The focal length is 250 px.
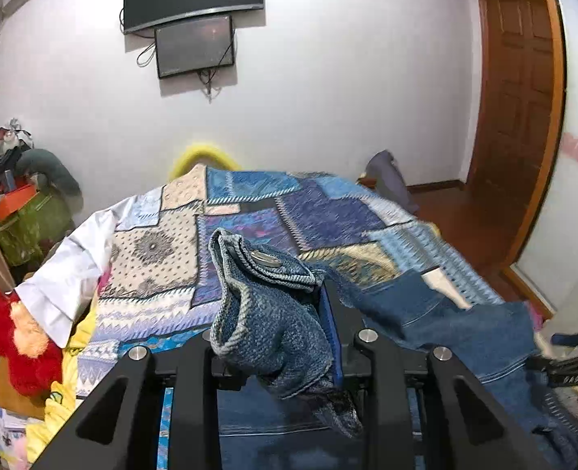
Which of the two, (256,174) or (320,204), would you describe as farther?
(256,174)

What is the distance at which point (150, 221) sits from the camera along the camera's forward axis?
22.15 inches

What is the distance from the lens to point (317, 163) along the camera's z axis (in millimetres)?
1501

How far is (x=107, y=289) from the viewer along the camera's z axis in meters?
0.41

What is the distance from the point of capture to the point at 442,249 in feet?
1.51

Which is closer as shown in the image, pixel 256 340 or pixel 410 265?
pixel 256 340

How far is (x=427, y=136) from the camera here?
1563mm

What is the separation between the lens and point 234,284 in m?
0.08

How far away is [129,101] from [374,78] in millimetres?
1432

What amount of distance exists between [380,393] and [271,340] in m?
0.04

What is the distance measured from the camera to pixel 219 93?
1.13 meters

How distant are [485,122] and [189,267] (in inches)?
87.90

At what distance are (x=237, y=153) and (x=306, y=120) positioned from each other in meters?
0.44

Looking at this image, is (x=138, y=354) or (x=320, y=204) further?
(x=320, y=204)

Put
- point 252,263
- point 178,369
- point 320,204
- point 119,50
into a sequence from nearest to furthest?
1. point 178,369
2. point 252,263
3. point 320,204
4. point 119,50

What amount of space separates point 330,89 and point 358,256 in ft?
3.91

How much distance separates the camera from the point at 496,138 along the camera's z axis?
1.32 m

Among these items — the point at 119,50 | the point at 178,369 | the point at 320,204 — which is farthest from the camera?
the point at 119,50

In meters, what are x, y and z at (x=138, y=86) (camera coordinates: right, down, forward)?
(-0.804, -0.777, 0.967)

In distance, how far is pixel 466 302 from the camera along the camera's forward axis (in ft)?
1.15

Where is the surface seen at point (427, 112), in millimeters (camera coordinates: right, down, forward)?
(1001, -877, 1442)

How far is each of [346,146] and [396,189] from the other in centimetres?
41.4

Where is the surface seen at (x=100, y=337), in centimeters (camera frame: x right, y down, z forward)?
(-33.1, 18.4, 31.7)
